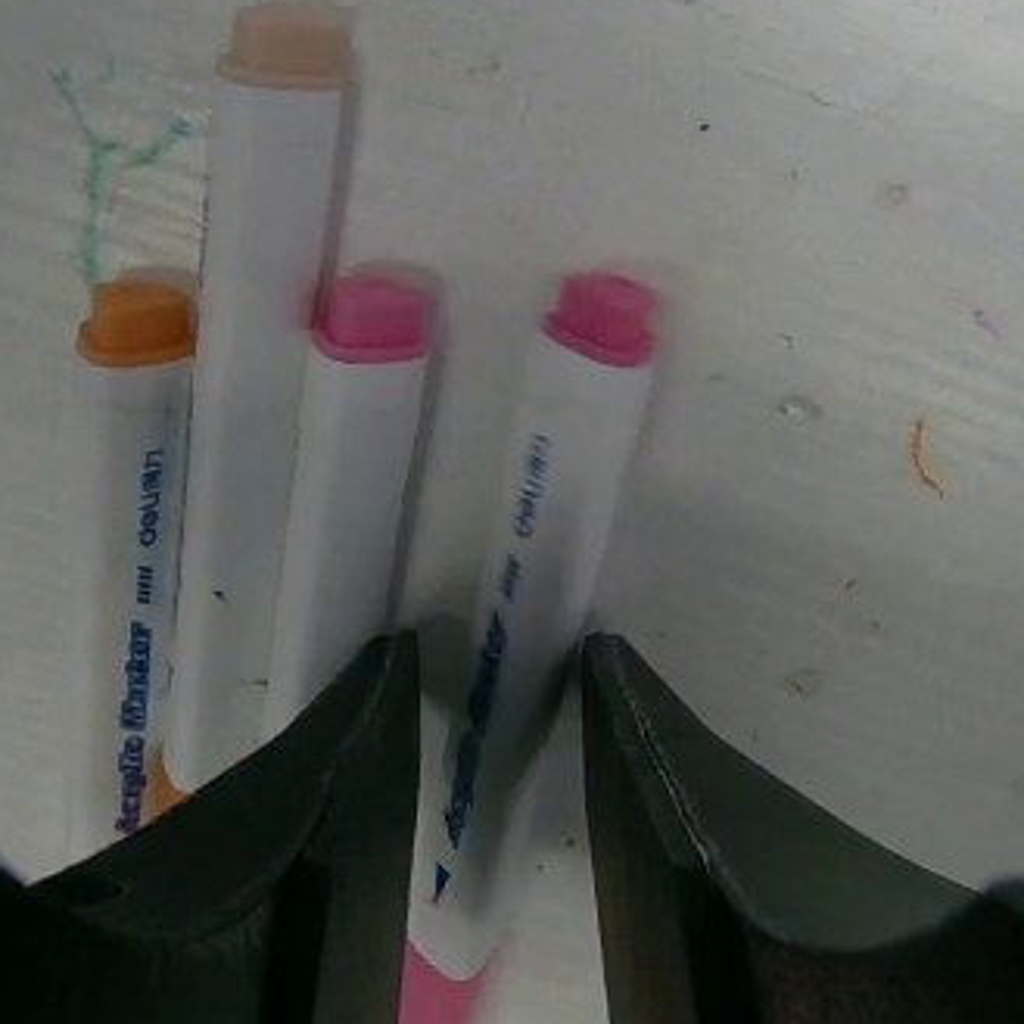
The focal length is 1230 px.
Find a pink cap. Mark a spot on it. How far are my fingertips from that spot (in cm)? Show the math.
Where the fingertips would meet: at (499, 621), depth ≈ 14.9 cm
Pink cap: at (605, 312), depth ≈ 13.3 cm
Forward = object depth − fingertip depth = 13.3 − 14.9 = -1.6 cm
Right of the fingertips ≈ 1.2 cm
Down from the fingertips ≈ -3.5 cm
Straight-line distance = √(forward² + right² + down²) = √((-1.6)² + 1.2² + (-3.5)²) = 4.0 cm
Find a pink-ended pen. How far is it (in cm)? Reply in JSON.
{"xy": [586, 399], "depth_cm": 13.6}
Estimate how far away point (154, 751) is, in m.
0.163
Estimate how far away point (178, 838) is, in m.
0.086
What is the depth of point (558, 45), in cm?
12.6
